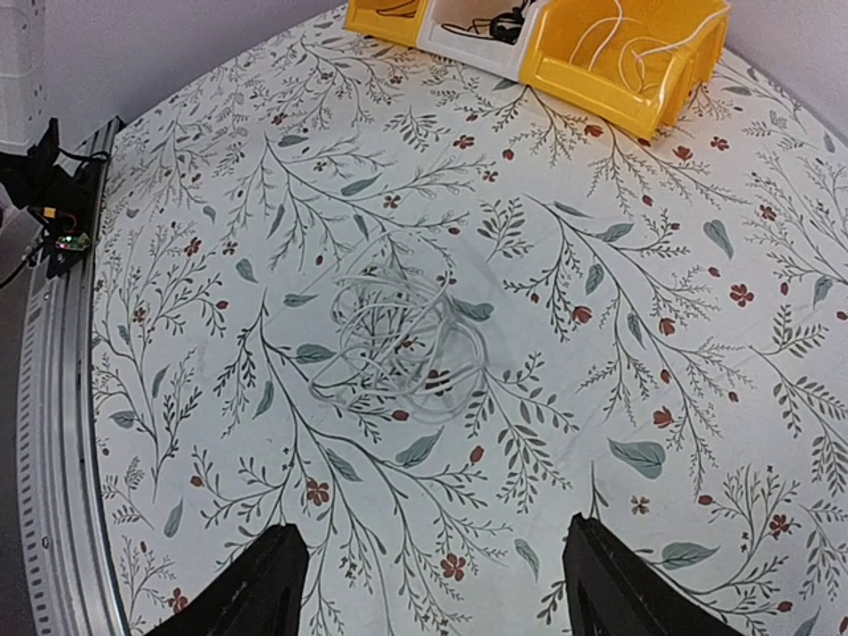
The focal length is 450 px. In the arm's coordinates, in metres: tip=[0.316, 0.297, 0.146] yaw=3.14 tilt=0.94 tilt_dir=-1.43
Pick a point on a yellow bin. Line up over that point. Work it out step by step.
Yellow bin: at (645, 100)
Spot straight below the gripper: (484, 539)
Gap right in the image: about 0.143 m
Gap up in the image: about 0.257 m
Image right, in the arm's axes = (cos(yaw), sin(yaw)) = (cos(3.14), sin(3.14)) = (-1.000, 0.002)
Image up, in the arm's axes = (-sin(yaw), cos(yaw)) = (-0.002, -1.000)
Move = gap right * image right + gap up * image up = 0.143 * (-1.000, 0.002) + 0.257 * (-0.002, -1.000) = (-0.144, -0.257) m
Goal = tip + move = (0.316, 0.297) + (-0.144, -0.257) = (0.172, 0.040) m
Distance to move = sqrt((-0.144)^2 + (-0.257)^2) = 0.295 m
Already lined up (within 0.02 m)? 0.295 >= 0.02, so no
